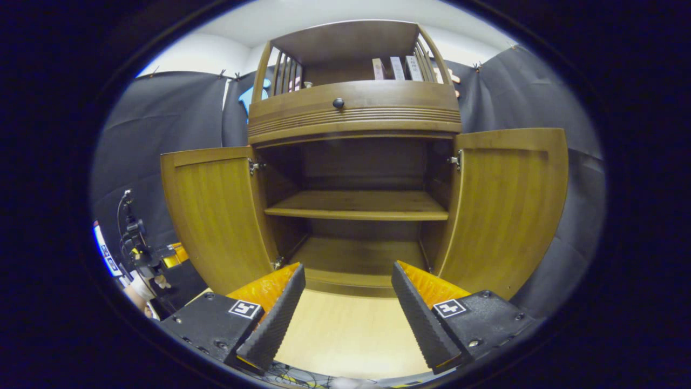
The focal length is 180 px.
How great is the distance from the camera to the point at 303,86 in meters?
0.67

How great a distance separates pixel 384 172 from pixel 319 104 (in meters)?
0.47

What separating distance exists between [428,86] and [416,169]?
1.516 ft

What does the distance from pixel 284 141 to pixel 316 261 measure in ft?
1.83

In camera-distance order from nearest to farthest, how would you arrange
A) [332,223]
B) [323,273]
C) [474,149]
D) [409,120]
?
1. [474,149]
2. [409,120]
3. [323,273]
4. [332,223]

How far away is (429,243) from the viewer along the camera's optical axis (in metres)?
0.57

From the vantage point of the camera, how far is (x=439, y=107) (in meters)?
0.31

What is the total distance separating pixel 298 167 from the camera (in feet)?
2.52

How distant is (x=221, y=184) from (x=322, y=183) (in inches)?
19.82

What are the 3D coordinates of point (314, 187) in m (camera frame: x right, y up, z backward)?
(-0.153, 0.063, -0.815)

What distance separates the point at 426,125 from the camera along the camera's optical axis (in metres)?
0.33

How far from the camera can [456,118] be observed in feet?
1.00

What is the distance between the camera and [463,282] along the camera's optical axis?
282 mm

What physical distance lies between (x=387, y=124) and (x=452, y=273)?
17.56 inches

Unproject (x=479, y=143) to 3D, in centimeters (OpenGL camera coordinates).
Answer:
(24.5, 11.5, -23.5)

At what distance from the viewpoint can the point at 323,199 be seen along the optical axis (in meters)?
0.61

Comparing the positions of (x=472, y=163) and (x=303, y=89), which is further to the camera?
(x=303, y=89)

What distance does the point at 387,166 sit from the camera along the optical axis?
0.74m

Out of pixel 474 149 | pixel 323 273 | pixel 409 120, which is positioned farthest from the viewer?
pixel 323 273

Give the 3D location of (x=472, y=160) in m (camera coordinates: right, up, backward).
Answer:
(0.250, 0.086, -0.269)

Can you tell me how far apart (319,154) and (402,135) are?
489 mm

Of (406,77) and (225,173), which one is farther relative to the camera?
(406,77)
